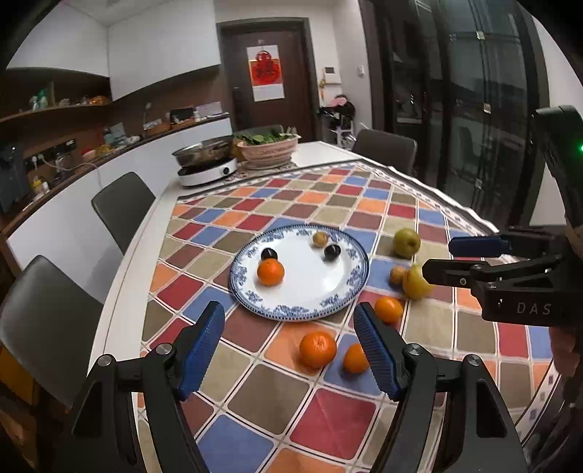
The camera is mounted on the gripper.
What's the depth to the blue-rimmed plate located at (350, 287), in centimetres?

I'd say 29.9 cm.

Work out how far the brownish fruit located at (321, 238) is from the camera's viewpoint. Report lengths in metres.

Roughly 0.382 m from the viewpoint.

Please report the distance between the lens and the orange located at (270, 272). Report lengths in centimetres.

Around 31.8 cm.

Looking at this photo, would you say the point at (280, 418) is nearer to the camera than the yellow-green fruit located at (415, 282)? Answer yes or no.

Yes.

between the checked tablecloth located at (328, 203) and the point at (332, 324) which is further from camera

I'd go with the checked tablecloth located at (328, 203).

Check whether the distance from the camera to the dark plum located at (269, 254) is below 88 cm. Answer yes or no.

Yes.

